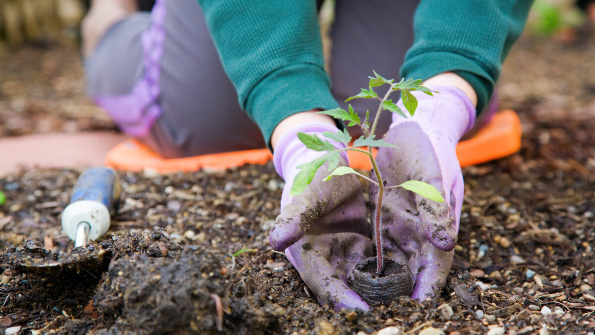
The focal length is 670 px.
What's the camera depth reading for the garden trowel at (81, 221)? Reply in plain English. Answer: The garden trowel at (81, 221) has a depth from the camera of 577 millimetres.
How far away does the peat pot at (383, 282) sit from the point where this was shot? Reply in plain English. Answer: The peat pot at (383, 282) has a depth from the camera of 494 millimetres.
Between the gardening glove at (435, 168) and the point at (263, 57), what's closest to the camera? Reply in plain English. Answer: Of the gardening glove at (435, 168) and the point at (263, 57), the lower depth value goes to the gardening glove at (435, 168).
